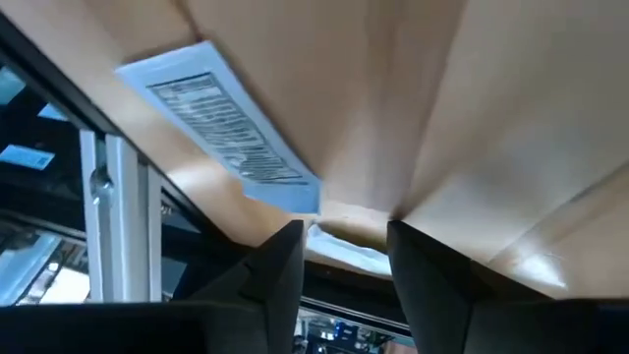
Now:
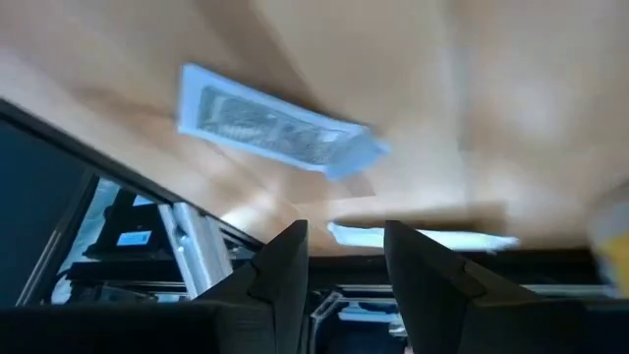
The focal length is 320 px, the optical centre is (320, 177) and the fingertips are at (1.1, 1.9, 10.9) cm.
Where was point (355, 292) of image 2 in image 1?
[308, 304]
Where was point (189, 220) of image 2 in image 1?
[120, 164]
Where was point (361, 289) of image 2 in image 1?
[311, 302]
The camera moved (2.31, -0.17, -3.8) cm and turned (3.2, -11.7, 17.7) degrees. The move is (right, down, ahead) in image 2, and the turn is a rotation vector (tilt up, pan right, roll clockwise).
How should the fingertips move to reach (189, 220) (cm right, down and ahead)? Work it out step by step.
In image 1: (120, 164)
Lens distortion: small
Corrected for the turn = (120, 164) rotated by (-3.2, 11.7, -17.7) degrees = (208, 228)
Shift in x = 208 − 189 = 19 px
Pixels from centre = 208 − 320 = -112 px
Depth = (focal length × move right − pixels from centre × move ahead) ÷ shift = (320 × 2.31 − (-112) × (-3.8)) ÷ 19 = (739.2 − 425.6) ÷ 19 = 313.6 ÷ 19 = 16.5 cm
Right of the camera = (x − centre x) × depth ÷ focal length = (189 − 320) × 16.5 ÷ 320 = -6.8 cm
Down from the camera = (y − centre y) × depth ÷ focal length = (220 − 177) × 16.5 ÷ 320 = 2.2 cm
From the fingertips = (right, down, depth) − fingertips = (-6.8, 2.2, 16.5) − (1.1, 1.9, 10.9) = (-7.9, 0.3, 5.6) cm
Would closing now pinch that exact spot? no
